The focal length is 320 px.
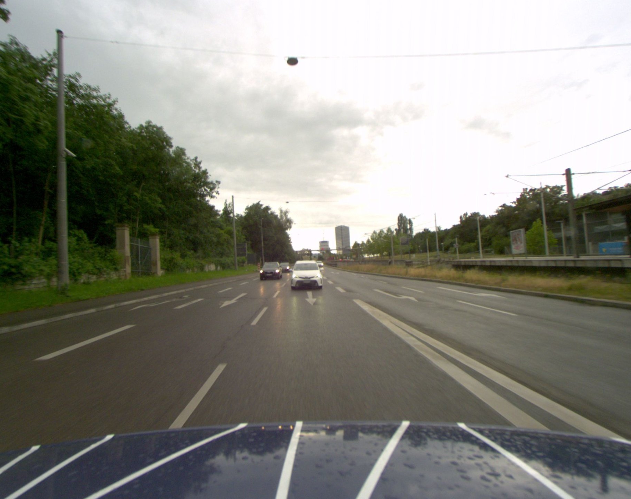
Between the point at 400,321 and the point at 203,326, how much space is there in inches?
207

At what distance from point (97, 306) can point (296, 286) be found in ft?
29.8

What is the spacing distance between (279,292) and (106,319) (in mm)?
8220

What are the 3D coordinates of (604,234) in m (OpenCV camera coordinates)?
(47.00, -2.34, 54.35)

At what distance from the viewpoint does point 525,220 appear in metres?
75.9

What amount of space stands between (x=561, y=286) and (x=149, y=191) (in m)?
35.4

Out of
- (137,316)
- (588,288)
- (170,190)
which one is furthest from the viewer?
(170,190)

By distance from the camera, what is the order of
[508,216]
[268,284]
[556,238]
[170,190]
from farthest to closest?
[508,216] > [556,238] > [170,190] > [268,284]

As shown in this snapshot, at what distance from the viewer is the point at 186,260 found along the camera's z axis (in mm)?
32011

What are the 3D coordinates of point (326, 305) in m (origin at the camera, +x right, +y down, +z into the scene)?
(0.35, 2.06, 11.45)

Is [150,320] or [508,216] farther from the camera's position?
[508,216]

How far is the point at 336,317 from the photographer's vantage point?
916cm

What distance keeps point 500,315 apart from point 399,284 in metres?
10.0

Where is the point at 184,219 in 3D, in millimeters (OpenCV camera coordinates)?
(-17696, -3962, 41628)

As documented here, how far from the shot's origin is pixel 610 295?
1038cm

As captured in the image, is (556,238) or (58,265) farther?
(556,238)

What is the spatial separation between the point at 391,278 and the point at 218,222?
3507cm

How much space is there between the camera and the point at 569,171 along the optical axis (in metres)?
21.1

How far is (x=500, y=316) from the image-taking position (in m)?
8.86

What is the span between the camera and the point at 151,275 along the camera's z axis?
2492 centimetres

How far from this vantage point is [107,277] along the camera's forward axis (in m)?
18.5

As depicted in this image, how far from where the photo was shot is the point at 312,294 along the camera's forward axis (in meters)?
15.0

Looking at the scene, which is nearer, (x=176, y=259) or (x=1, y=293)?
(x=1, y=293)
